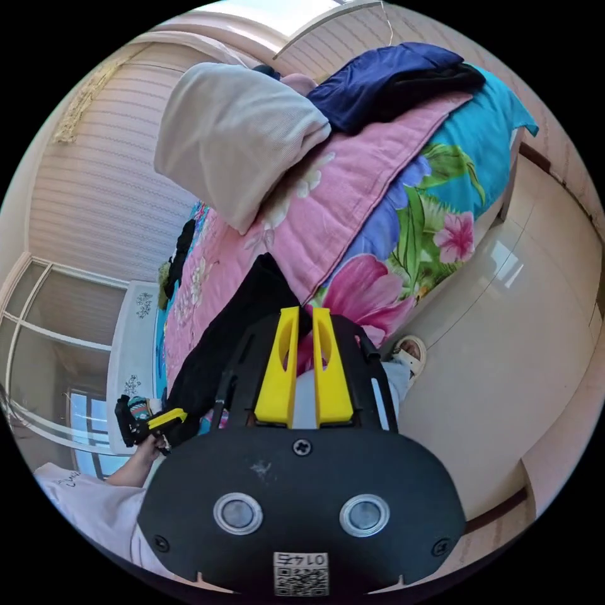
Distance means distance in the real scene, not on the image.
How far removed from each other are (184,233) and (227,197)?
1.16 metres

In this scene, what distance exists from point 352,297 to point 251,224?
282mm

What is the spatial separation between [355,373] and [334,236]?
6.87 inches

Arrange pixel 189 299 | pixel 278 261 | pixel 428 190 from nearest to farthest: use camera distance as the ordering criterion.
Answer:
pixel 428 190 → pixel 278 261 → pixel 189 299

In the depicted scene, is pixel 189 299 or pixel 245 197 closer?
pixel 245 197

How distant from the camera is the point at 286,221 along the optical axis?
0.27m

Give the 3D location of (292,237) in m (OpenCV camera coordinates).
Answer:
(-0.018, -0.105, 0.252)

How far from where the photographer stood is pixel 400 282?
0.19 m

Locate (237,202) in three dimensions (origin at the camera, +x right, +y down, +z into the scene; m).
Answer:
(-0.135, -0.212, 0.303)

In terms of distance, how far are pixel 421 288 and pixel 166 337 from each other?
4.651ft

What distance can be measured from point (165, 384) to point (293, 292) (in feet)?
4.69

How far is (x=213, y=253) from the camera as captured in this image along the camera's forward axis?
532 mm

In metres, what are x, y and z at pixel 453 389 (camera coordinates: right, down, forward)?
(0.536, 0.290, 0.453)

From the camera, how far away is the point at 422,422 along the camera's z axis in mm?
490

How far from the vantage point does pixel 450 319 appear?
0.51 meters

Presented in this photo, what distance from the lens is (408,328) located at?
23.92 inches

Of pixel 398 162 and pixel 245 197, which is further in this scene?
pixel 245 197

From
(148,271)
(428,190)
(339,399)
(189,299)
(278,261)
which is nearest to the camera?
(339,399)

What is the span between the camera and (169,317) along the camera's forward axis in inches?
39.81

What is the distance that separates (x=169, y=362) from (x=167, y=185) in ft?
5.90

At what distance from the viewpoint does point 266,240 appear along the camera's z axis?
0.30 metres

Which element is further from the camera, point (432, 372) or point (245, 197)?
point (432, 372)

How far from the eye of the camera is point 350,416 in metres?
0.06
